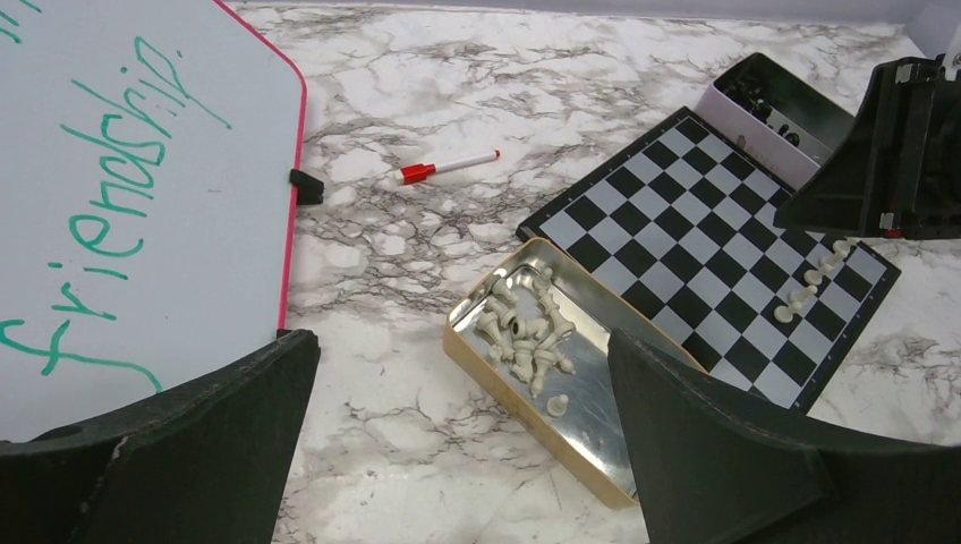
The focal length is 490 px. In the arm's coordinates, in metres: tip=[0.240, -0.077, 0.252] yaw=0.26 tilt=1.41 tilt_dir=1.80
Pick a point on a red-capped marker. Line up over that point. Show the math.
Red-capped marker: pixel (415, 172)
Going straight down, the gripper lands at: (428, 473)
Offset right in the picture ≈ -0.025 m
Offset up in the picture ≈ 0.266 m
Picture right, in the arm's axes = (cos(yaw), sin(yaw)) = (cos(0.26), sin(0.26)) = (0.966, 0.257)
Picture up, in the arm's axes = (-sin(yaw), cos(yaw)) = (-0.257, 0.966)
Move = offset right · picture right + offset up · picture up = -0.025 · (0.966, 0.257) + 0.266 · (-0.257, 0.966) = (-0.093, 0.251) m
Target = tip + move = (0.240, -0.077) + (-0.093, 0.251) = (0.147, 0.174) m
Length of the move = √((-0.093)² + 0.251²) = 0.268 m
Lined up to begin with (within 0.02 m)? 0.268 ≥ 0.02, so no
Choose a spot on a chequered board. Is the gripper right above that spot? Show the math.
Chequered board: pixel (662, 221)
Going straight down, the gripper lands at: (428, 473)
Offset right in the picture ≈ 0.215 m
Offset up in the picture ≈ 0.228 m
Picture right, in the arm's axes = (cos(yaw), sin(yaw)) = (cos(0.26), sin(0.26)) = (0.966, 0.257)
Picture up, in the arm's axes = (-sin(yaw), cos(yaw)) = (-0.257, 0.966)
Move = offset right · picture right + offset up · picture up = 0.215 · (0.966, 0.257) + 0.228 · (-0.257, 0.966) = (0.149, 0.276) m
Target = tip + move = (0.240, -0.077) + (0.149, 0.276) = (0.389, 0.199) m
Length of the move = √(0.149² + 0.276²) = 0.314 m
Lined up (within 0.02 m)? 0.314 ≥ 0.02, so no
